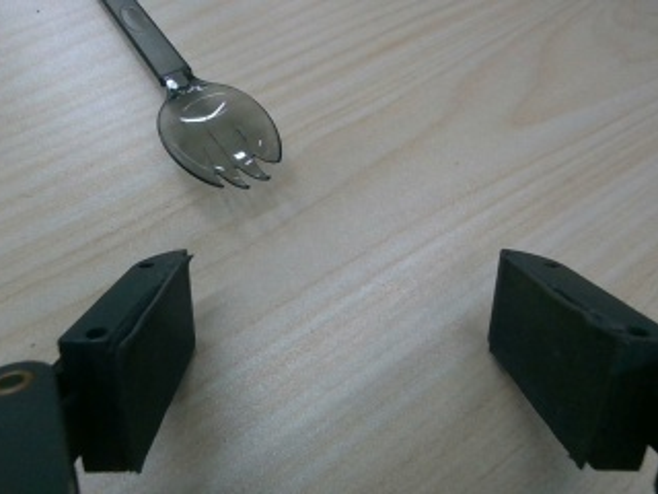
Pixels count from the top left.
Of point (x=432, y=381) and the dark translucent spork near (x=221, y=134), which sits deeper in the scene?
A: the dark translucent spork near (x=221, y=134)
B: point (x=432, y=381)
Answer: A
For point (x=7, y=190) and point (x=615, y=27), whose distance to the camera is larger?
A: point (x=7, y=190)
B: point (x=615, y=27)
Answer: B
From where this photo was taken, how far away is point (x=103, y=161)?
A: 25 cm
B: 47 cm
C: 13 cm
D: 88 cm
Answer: C
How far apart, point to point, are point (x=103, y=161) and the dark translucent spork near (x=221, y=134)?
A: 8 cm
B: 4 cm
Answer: B
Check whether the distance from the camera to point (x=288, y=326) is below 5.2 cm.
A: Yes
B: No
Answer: B
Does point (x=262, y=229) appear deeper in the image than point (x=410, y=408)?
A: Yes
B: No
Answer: A
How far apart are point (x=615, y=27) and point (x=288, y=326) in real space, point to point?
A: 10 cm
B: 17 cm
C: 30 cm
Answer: B
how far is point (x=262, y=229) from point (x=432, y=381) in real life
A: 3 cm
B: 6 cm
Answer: B
